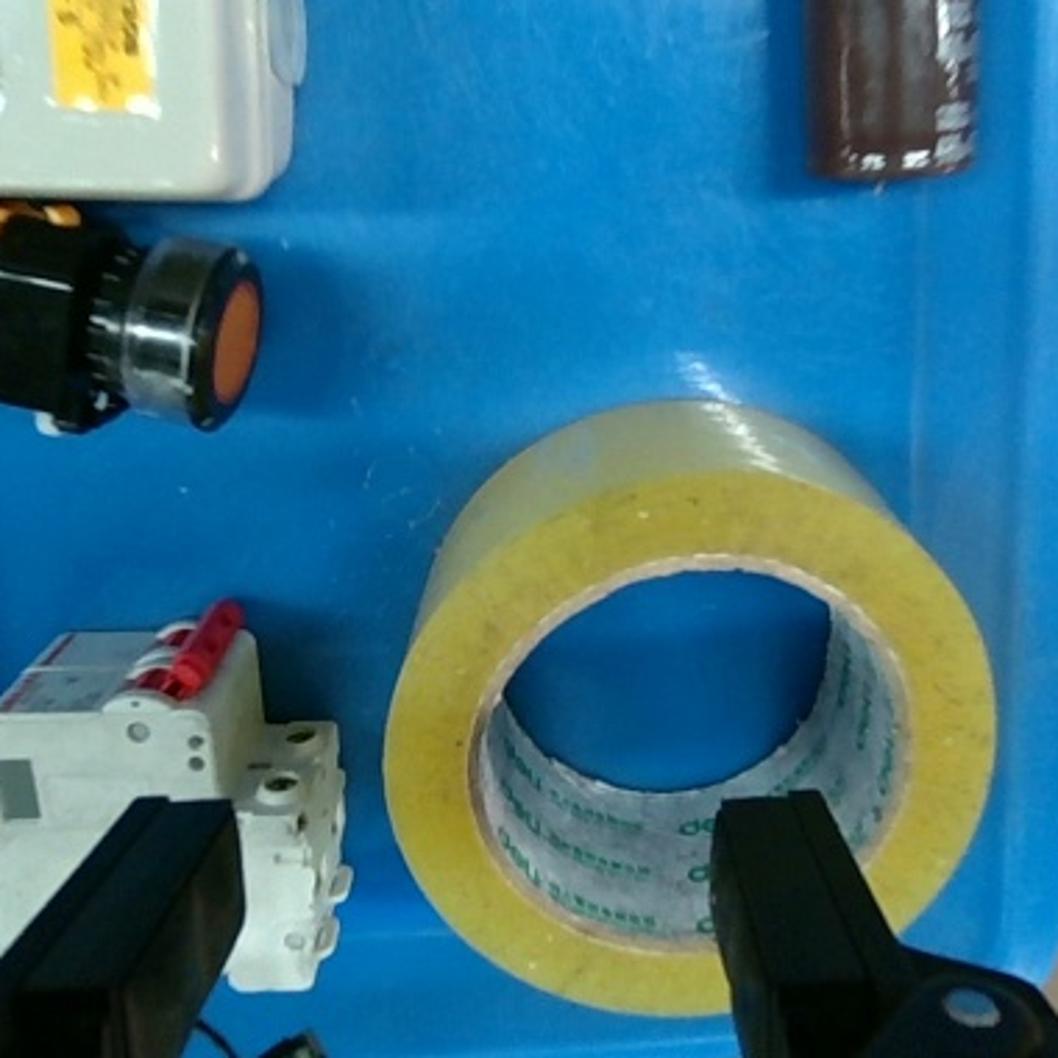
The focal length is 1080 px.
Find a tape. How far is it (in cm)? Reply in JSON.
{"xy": [572, 878], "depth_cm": 21.7}
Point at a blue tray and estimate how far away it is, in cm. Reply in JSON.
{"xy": [547, 162], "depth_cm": 20.8}
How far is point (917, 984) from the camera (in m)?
0.101
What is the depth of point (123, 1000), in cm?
10.5
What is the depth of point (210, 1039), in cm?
23.9
